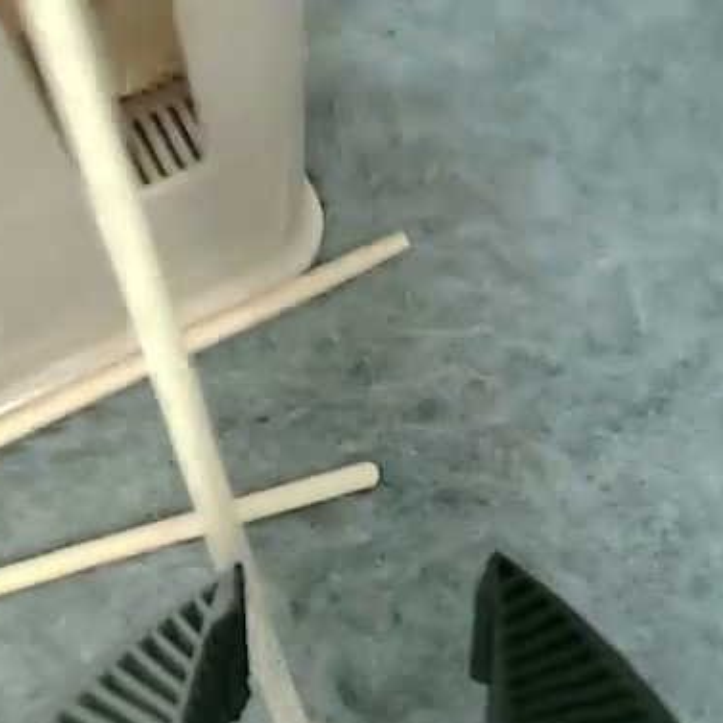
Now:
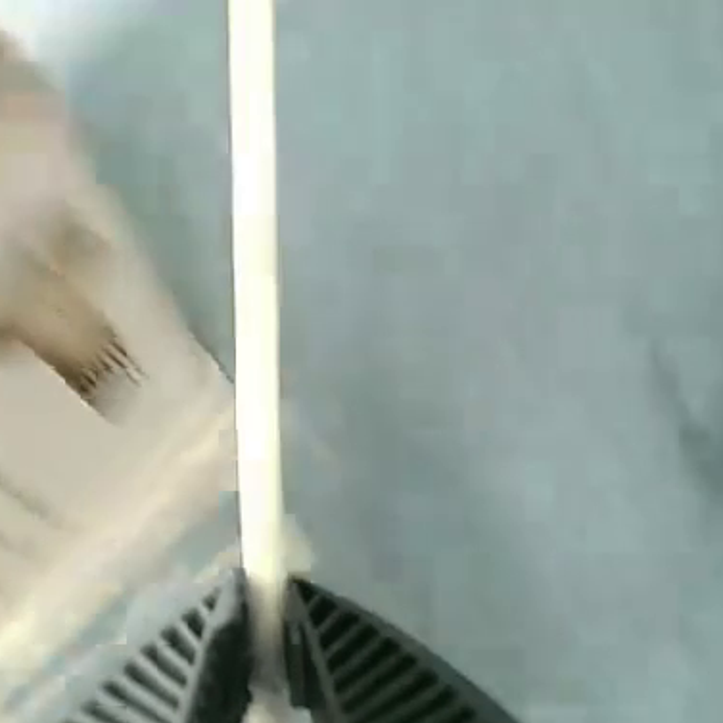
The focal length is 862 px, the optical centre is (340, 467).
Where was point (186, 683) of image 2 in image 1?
on the gripper
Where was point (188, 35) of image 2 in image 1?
out of view
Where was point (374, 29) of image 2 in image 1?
out of view
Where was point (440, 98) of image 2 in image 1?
out of view
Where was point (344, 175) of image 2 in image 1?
out of view
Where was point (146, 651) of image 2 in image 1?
on the gripper
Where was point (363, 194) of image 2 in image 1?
out of view
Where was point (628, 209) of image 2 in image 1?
out of view
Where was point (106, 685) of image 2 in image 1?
on the gripper
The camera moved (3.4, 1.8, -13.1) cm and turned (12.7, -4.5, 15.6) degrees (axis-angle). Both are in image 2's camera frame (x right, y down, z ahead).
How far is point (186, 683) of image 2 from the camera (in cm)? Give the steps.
In image 1: it moves with the camera, so can't triangulate
Estimated depth ~ 10.3 cm
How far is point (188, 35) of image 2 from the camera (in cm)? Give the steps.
In image 1: out of view, so can't triangulate
Estimated depth ~ 37.1 cm
